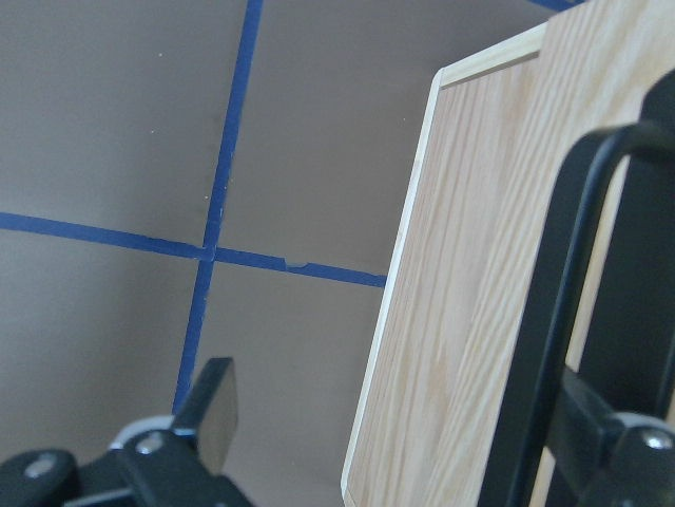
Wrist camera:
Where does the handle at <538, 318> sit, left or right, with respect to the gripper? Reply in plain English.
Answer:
Relative to the end effector, the handle at <538, 318> falls on the right.
